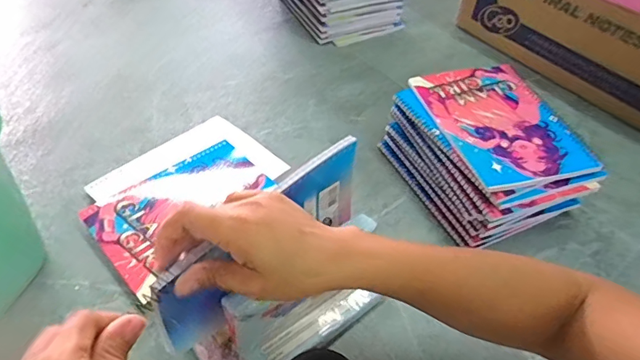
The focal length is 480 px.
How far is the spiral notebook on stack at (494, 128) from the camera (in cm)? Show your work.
Edge pixels: (409, 79), (603, 166)
Actual size ≈ 25.3 cm
Size in pixels = √((603 − 409)² + (166 − 79)²) = 213 px
Depth = focal length × actual size ÷ size in pixels = 480 × 25.3 ÷ 213 = 57.0 cm
